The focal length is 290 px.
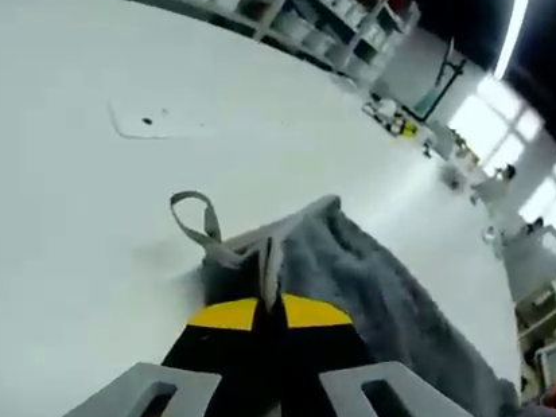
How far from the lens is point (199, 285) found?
160 mm

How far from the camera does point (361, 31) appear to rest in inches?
115.39

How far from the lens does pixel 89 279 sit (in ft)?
0.397

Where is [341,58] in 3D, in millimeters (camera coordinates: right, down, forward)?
(837, -1895, 3238)

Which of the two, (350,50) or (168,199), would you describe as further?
(350,50)

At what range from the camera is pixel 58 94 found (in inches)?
7.31

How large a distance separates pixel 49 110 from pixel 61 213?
108 millimetres

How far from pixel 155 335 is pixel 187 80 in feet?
1.106

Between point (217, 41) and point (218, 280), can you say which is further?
point (217, 41)

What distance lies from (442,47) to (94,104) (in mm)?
6155

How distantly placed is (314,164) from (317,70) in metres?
0.980

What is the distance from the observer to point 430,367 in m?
0.172

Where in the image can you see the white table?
(3,172)

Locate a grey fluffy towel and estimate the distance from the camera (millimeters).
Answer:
(393,306), 196 millimeters

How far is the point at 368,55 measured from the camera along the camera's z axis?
4091mm

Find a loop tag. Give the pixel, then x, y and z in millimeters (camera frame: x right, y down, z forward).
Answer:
(194, 213), at (-59, 4, 198)

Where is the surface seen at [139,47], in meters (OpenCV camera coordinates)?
(-0.211, -0.239, 0.346)

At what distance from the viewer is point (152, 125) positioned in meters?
0.238

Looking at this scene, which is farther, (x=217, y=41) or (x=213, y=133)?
(x=217, y=41)

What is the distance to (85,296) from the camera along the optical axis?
11.4cm
